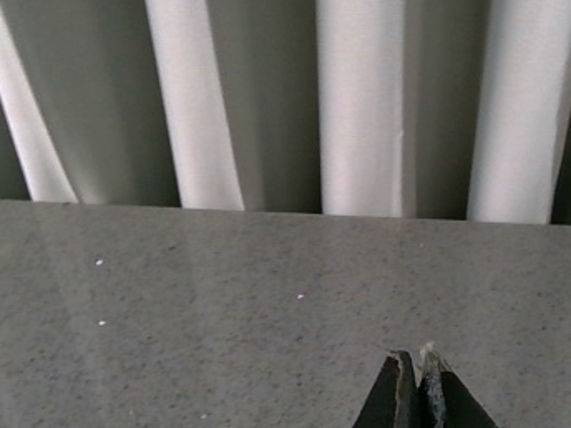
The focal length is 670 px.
How far does pixel <482, 189> lie from the point of view of this shot in centimeters? Digits only.
Answer:
55
Give me the range from the camera to pixel <453, 160>. I need it in centimeters. Digits only.
Answer:
56
How far is pixel <102, 87> from where the picture was taken in centimeters? Digits only.
Answer:
57
